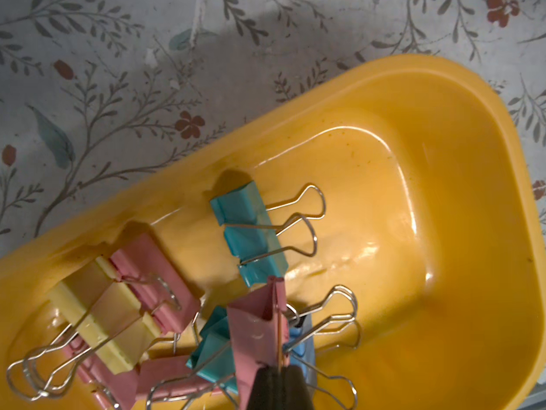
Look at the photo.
Need the pink binder clip near column 145, row 268's length.
A: 0.09 m
B: 0.33 m
C: 0.05 m
D: 0.18 m
-> C
distance camera the pink binder clip near column 145, row 268
A: 0.09 m
B: 0.15 m
-> B
depth from camera for the blue clip near column 250, row 232
A: 0.24 m
B: 0.15 m
C: 0.06 m
D: 0.10 m
-> B
